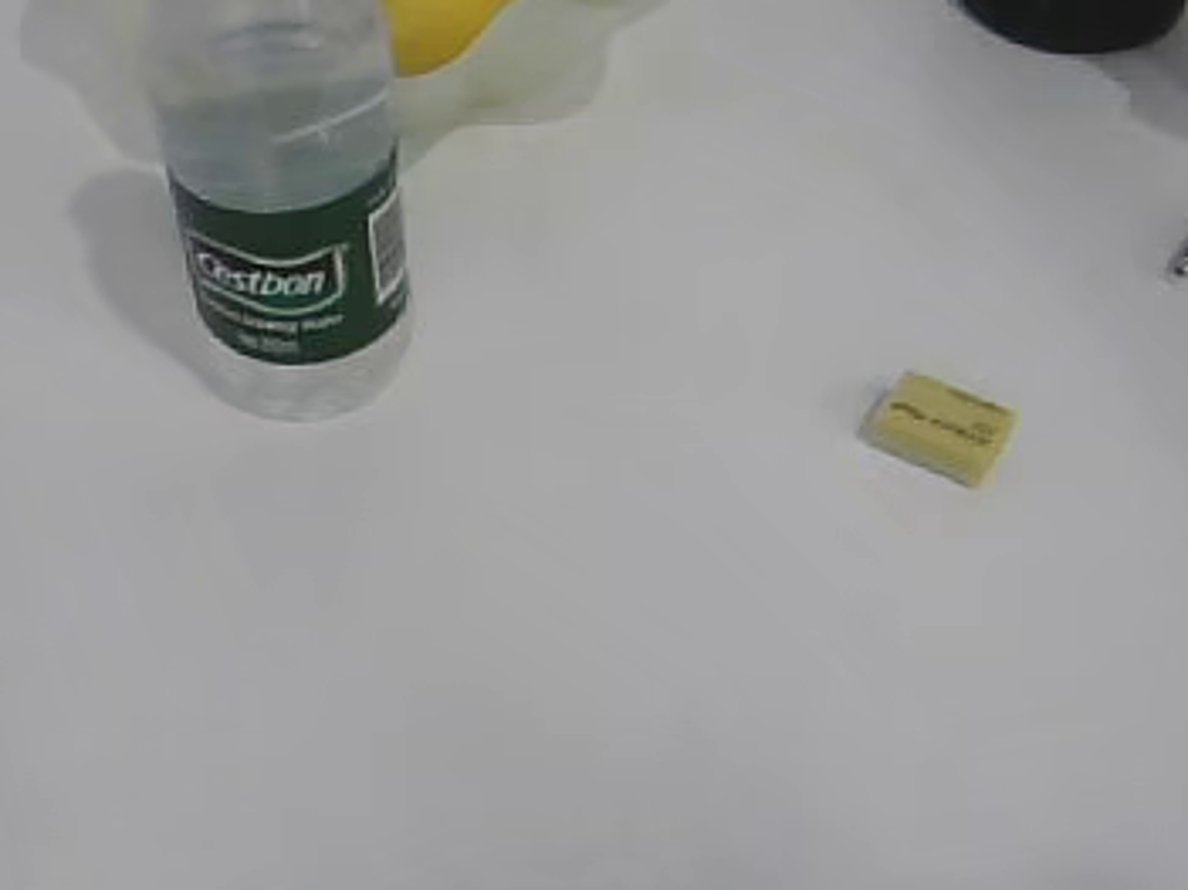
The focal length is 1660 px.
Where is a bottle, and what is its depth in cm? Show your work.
Position in the image: (265, 38)
Opposite edges: (162, 132), (391, 115)
Span in the image = √((391 - 162)² + (132 - 115)²) = 230 px
True span ≈ 5.5 cm
Depth = focal length · true span / span in the image = 1660 · 5.5 / 230 = 39.7 cm
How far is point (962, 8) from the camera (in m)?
0.571
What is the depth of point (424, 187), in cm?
52.4
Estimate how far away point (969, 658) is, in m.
0.414
